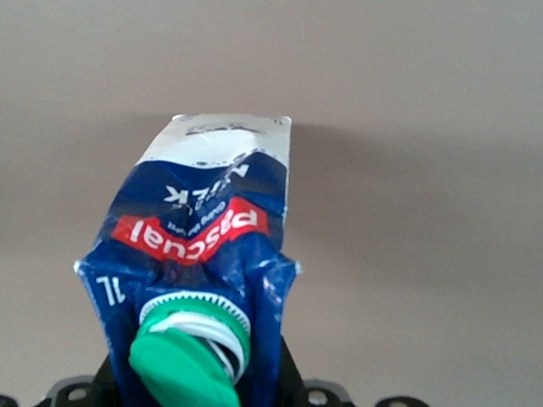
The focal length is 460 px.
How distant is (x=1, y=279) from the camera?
1.372ft

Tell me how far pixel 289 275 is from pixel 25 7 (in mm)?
334

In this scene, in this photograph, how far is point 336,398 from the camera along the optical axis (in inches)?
4.67

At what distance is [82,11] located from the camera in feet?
1.098

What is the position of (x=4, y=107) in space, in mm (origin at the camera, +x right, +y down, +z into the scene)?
(-221, -79, 360)

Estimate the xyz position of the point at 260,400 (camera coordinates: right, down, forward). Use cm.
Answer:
(-0.3, 5.3, 12.4)

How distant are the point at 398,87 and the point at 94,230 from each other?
28.2cm

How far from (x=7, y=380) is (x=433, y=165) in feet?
1.527

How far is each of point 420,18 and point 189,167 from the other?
0.250 m

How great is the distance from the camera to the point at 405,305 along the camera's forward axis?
1.400 feet

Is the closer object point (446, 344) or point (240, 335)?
point (240, 335)

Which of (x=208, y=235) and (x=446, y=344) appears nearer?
(x=208, y=235)

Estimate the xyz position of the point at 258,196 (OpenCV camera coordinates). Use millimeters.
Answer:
(-4, -2, 145)

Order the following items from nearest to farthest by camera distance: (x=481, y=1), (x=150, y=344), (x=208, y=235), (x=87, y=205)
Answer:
(x=150, y=344), (x=208, y=235), (x=481, y=1), (x=87, y=205)

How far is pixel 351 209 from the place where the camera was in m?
0.393

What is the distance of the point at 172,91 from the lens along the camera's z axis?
1.172ft

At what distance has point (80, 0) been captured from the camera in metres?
0.332

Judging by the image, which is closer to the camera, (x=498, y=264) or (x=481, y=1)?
(x=481, y=1)

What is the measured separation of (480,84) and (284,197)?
0.272 metres

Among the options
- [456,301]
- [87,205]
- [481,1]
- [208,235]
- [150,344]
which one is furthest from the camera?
[456,301]

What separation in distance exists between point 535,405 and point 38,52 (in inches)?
21.76

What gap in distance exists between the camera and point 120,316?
11.8 centimetres

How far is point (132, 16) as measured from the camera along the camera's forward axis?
33.7 centimetres
